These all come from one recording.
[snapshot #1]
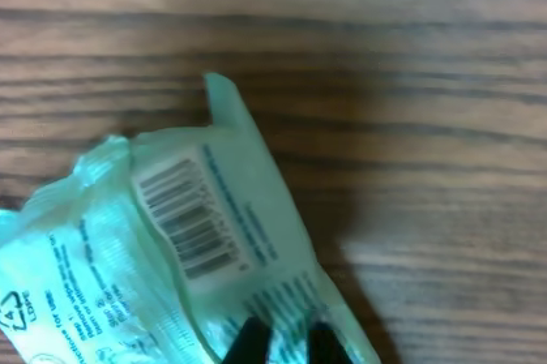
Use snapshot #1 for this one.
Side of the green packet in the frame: left.
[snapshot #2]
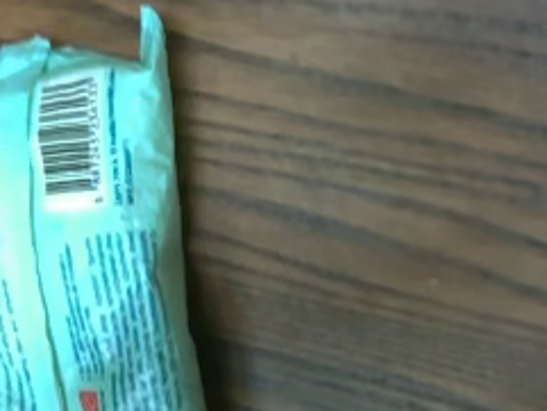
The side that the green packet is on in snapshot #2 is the left.
